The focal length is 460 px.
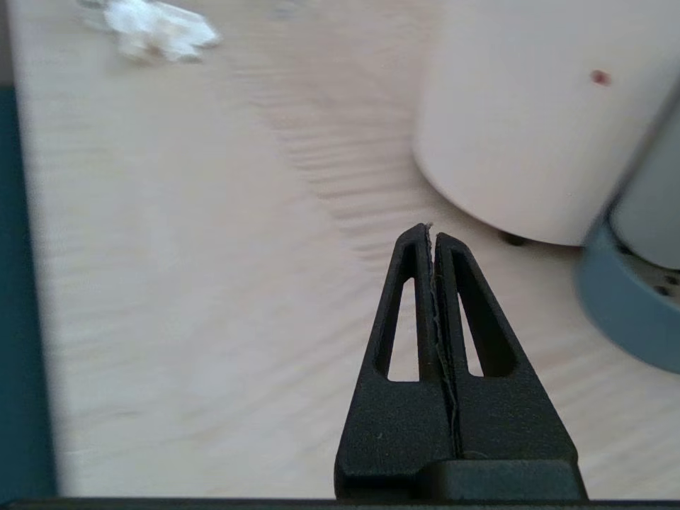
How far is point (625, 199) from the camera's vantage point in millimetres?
261

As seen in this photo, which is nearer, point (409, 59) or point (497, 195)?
point (497, 195)

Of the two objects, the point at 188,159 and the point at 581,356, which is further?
the point at 188,159

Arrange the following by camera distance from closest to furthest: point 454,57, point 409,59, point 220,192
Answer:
point 454,57
point 220,192
point 409,59

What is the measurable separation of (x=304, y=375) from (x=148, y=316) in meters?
0.096

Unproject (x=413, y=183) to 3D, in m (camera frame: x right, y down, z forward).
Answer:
(0.059, -0.058, 0.369)

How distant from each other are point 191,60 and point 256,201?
238mm

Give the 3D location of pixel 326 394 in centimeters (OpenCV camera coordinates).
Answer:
(-0.7, 7.3, 24.1)

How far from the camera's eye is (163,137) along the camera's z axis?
1.294 feet

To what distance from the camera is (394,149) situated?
39.9cm

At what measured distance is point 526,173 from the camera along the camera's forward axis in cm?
27.9

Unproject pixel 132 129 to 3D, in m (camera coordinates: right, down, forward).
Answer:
(-0.171, -0.103, 0.400)

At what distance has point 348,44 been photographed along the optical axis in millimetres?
544

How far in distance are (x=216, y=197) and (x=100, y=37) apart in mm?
307

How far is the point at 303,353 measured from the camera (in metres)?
0.258

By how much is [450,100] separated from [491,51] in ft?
0.163

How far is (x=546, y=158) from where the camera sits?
267 millimetres

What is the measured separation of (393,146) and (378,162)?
2.9cm

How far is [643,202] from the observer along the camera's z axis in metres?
0.246

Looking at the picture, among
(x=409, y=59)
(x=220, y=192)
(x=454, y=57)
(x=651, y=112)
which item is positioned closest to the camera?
(x=651, y=112)

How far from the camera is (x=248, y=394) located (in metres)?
0.239

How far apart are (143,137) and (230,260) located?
161 mm
